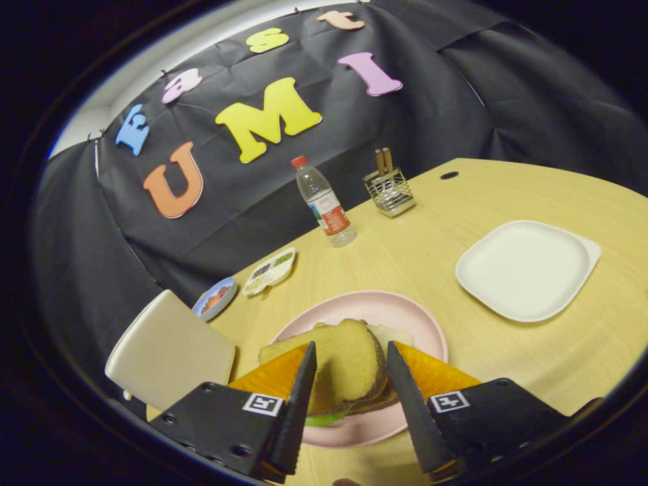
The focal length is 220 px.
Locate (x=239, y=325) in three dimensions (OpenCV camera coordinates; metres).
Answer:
(-0.183, 0.191, 0.398)

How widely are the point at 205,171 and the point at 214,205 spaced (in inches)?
6.69

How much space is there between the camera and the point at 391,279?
283mm

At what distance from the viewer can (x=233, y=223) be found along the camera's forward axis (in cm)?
80.7

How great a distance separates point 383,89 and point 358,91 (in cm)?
10.5

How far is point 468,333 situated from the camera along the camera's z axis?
0.474ft

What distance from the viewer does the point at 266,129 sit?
27.81 inches

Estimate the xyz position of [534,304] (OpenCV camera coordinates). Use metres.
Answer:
(0.178, 0.063, 0.112)

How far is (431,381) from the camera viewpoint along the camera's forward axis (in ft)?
0.25

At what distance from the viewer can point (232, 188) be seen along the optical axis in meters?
0.77

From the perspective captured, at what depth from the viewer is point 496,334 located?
124 millimetres

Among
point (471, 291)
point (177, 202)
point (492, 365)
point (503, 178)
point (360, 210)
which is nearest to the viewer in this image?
point (492, 365)

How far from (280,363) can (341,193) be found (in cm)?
75.7

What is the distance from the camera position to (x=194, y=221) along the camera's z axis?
78.1 centimetres

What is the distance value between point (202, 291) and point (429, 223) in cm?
94.6

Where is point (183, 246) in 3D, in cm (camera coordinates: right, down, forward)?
(-61.6, 1.2, 79.4)

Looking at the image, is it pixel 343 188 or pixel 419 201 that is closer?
pixel 419 201

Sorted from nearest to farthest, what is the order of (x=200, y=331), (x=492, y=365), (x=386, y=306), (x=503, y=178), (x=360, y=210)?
(x=492, y=365)
(x=386, y=306)
(x=200, y=331)
(x=503, y=178)
(x=360, y=210)

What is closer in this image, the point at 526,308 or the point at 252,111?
the point at 526,308

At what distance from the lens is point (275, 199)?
795 millimetres

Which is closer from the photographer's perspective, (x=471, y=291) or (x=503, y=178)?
(x=471, y=291)

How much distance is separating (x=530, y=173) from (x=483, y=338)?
18.48 inches

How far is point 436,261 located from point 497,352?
0.557 feet
